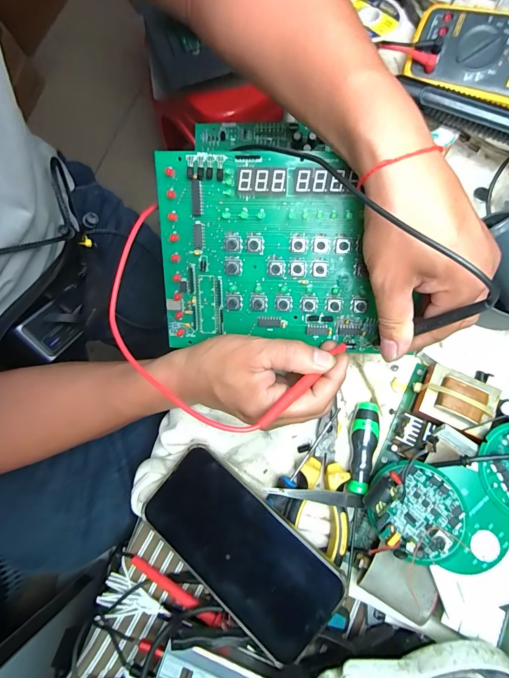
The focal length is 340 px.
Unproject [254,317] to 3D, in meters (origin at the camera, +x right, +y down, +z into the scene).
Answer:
(0.001, -0.019, 0.300)

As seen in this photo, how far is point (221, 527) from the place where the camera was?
0.279 m

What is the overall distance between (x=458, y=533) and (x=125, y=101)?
67.71 inches

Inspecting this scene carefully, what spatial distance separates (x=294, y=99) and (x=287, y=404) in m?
0.209

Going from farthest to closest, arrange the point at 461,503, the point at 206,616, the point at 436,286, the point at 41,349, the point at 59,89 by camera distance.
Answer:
the point at 59,89, the point at 41,349, the point at 206,616, the point at 461,503, the point at 436,286

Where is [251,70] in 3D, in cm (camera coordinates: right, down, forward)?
(-0.2, -19.1, 24.2)

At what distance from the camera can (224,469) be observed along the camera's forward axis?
285 mm

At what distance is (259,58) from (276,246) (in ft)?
0.409

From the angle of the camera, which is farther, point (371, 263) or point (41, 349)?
point (41, 349)

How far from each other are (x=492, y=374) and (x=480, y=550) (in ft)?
0.508

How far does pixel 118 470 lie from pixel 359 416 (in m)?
0.253

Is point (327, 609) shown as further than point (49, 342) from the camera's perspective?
No

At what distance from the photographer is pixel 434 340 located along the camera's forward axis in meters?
0.233

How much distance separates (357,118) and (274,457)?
0.264 m

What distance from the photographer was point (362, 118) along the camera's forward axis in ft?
0.635

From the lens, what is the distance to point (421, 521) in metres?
0.256

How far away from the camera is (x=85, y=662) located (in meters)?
0.307

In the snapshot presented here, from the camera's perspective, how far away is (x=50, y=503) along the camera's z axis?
34.0 centimetres

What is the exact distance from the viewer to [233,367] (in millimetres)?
258

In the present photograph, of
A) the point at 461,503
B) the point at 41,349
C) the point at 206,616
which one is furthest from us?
the point at 41,349

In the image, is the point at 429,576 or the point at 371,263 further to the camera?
the point at 429,576

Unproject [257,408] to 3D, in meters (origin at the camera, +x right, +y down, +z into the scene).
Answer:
(0.002, 0.050, 0.249)

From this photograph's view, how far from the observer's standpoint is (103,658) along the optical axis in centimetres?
31.6
